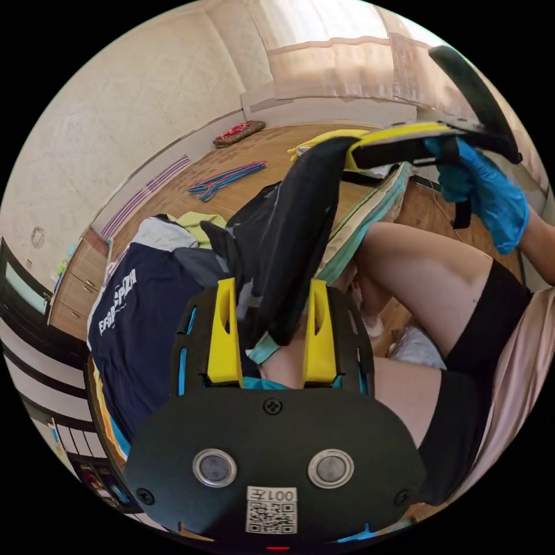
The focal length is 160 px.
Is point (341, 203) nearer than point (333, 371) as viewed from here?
No

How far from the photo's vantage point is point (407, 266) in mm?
232

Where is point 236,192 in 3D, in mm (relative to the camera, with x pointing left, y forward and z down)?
(173, 573, -351)

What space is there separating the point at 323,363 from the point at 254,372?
0.671 ft

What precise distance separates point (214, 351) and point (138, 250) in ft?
1.762

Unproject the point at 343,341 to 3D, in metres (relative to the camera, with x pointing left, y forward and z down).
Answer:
(-0.032, 0.075, 0.030)

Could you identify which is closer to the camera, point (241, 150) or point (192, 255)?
point (192, 255)

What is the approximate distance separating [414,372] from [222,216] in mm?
608

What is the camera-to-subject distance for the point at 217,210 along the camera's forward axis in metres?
0.529

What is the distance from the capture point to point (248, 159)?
80.4 cm

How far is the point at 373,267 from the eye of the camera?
31.5 cm

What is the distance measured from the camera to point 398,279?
0.257 m

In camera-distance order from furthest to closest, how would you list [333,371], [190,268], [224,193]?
[224,193]
[190,268]
[333,371]

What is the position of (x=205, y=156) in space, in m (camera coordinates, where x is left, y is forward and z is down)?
(0.801, 1.333, -1.333)

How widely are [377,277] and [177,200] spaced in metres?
1.078

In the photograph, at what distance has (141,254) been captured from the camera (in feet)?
1.251

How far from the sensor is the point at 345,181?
0.424m

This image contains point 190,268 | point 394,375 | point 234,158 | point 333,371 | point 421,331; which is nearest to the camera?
point 333,371

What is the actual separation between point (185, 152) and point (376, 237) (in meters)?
2.015

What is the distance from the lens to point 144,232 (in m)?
0.409

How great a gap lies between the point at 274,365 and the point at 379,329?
62.5cm

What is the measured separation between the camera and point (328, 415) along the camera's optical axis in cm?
4.3
